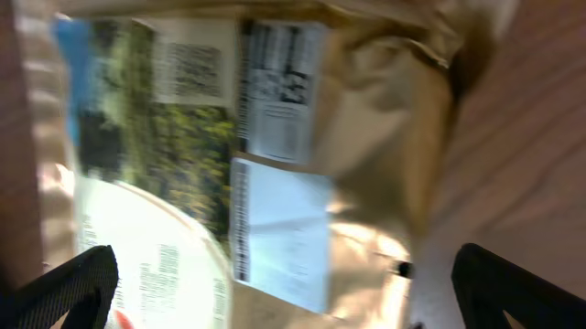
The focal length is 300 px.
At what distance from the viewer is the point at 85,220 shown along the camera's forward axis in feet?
0.486

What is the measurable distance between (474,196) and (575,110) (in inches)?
2.76

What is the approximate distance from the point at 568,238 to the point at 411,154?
0.486 ft

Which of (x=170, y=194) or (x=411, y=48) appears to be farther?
(x=170, y=194)

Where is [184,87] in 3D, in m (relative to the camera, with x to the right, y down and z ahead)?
(-0.044, -0.032, 0.124)

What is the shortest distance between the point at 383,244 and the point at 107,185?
0.126m

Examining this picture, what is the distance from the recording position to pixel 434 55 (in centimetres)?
10.6

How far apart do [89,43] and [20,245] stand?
0.194 m

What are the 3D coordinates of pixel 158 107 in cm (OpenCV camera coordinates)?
(-5.6, -2.4, 12.7)

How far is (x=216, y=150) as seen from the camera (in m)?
0.126

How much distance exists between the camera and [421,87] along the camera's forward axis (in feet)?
0.346

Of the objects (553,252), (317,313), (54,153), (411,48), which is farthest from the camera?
(54,153)

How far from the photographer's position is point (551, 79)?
0.163 metres

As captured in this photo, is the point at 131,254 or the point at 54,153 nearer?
the point at 131,254

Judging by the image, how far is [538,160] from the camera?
17.1 cm

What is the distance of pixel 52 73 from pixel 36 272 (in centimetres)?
15.3

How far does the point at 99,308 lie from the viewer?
0.286ft

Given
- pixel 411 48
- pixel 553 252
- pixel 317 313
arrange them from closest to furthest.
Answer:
pixel 411 48, pixel 317 313, pixel 553 252

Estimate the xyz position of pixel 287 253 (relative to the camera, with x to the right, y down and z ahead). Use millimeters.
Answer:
(-1, 39, 127)

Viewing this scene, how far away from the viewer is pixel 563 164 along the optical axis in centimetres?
17.0

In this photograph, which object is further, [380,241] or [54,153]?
[54,153]

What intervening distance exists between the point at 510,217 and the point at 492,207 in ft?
0.042

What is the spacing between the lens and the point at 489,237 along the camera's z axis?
183 millimetres
